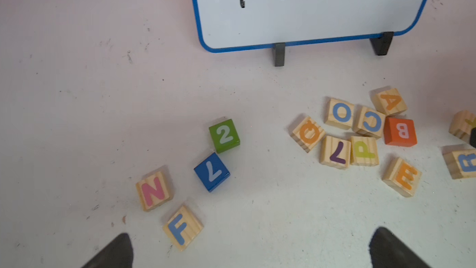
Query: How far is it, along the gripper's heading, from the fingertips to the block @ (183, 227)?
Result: Approx. 9.6cm
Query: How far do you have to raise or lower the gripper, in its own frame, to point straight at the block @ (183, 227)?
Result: Down by 10.9cm
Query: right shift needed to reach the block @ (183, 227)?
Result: No
